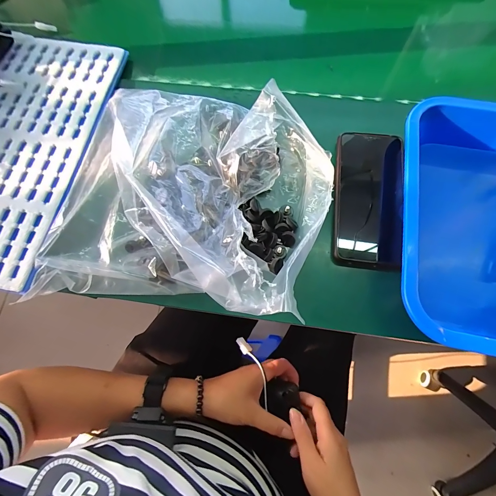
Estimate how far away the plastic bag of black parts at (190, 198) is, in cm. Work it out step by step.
Edges: (63, 206), (331, 204)
Actual span ≈ 27.1 cm
Apparent span = sqrt((331 - 63)^2 + (206 - 204)^2) = 268 px
Focal length ≈ 280 px
Distance from the camera = focal length * actual span / apparent span = 280 * 27.1 / 268 = 28.3 cm
